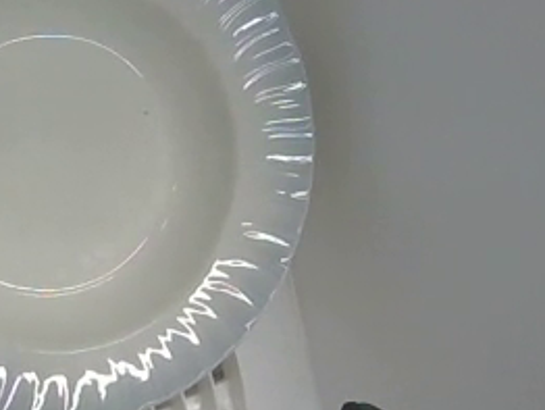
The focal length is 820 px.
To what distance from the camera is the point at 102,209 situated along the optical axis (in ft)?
1.00

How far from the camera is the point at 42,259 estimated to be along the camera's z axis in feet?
0.97

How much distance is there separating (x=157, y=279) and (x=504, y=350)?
0.410 feet

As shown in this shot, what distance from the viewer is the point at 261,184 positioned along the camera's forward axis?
311mm

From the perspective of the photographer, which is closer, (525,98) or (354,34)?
(525,98)

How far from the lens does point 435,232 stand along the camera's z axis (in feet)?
1.01

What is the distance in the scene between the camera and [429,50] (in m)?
0.29

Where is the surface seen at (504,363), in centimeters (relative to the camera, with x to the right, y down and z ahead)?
(8.0, 5.6, 30.2)

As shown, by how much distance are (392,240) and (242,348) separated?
0.08 metres

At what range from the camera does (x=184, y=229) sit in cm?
31.1

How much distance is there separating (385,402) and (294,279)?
66mm

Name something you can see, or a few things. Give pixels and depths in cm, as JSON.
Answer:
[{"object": "bin", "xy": [454, 127], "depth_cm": 29.0}, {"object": "plate", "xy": [48, 169], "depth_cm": 29.5}]

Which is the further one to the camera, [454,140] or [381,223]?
[381,223]

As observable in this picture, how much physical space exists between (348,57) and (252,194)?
0.06 m

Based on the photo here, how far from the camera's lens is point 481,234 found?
294 mm

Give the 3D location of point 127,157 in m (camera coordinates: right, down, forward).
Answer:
(-0.054, -0.018, 0.307)

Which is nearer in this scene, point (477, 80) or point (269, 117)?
point (477, 80)

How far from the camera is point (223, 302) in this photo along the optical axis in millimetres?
306
